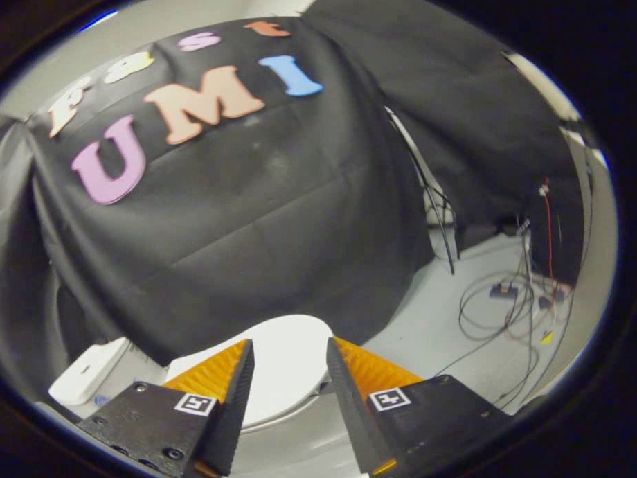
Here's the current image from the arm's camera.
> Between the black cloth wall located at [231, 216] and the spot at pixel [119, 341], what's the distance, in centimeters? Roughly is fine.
47 centimeters.
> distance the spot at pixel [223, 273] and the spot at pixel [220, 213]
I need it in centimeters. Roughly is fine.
19 centimeters.
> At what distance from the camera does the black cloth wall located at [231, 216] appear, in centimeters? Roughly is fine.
56 centimeters.
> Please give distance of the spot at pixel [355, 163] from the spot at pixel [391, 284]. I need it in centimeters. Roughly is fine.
46 centimeters.
